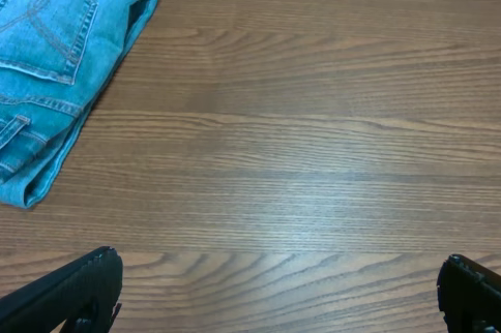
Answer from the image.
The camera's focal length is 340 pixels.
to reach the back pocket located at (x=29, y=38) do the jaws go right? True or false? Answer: false
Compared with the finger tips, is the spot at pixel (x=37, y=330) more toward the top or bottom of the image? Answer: The spot at pixel (x=37, y=330) is nearer the bottom of the image than the finger tips.
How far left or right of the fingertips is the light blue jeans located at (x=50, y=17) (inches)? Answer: For the light blue jeans located at (x=50, y=17): 10.2in left.
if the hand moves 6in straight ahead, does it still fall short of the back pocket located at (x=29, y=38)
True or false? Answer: true
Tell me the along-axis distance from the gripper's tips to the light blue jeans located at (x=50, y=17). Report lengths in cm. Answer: About 32.5cm along the axis.
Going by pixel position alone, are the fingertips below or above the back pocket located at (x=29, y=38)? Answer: In the shot, the fingertips are below the back pocket located at (x=29, y=38).
